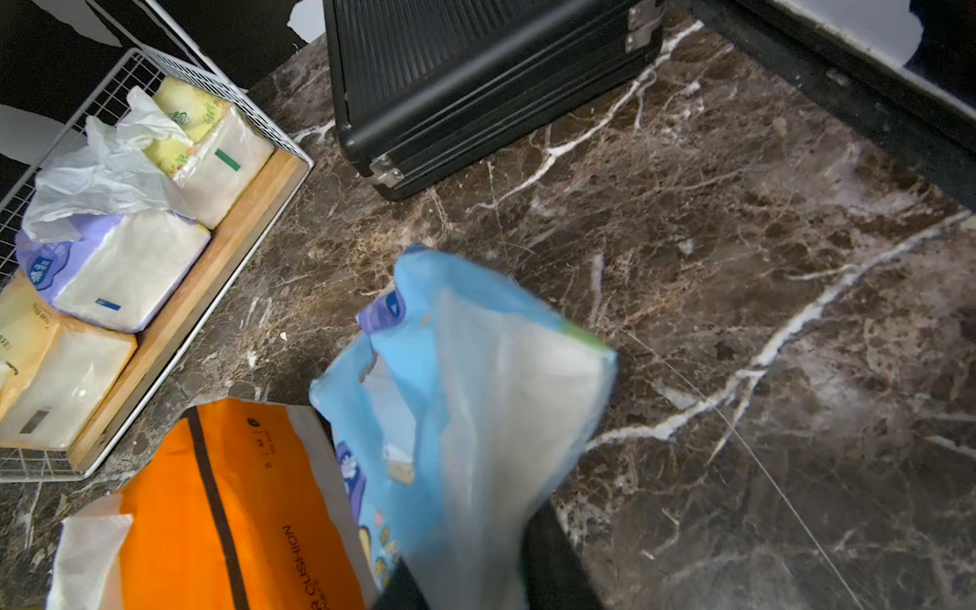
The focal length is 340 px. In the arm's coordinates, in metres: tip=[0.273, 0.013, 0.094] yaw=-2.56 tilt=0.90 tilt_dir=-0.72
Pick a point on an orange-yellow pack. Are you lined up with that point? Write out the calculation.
Orange-yellow pack: pixel (229, 528)
Where the gripper would land if lowered vertically: (541, 490)
Offset right in the picture ≈ -0.113 m
Offset up in the picture ≈ -0.012 m
Picture right, in the arm's axes = (cos(yaw), sin(yaw)) = (cos(-2.56), sin(-2.56)) = (-0.836, -0.549)
Picture up, in the arm's axes = (-sin(yaw), cos(yaw)) = (0.549, -0.836)
Move = offset right * picture right + offset up * picture up = -0.113 * (-0.836, -0.549) + (-0.012) * (0.549, -0.836) = (0.088, 0.072) m
Target = tip + move = (0.273, 0.013) + (0.088, 0.072) = (0.361, 0.085) m
Length of the move = sqrt(0.088^2 + 0.072^2) = 0.114 m
Lined up (within 0.02 m)? 0.114 >= 0.02, so no
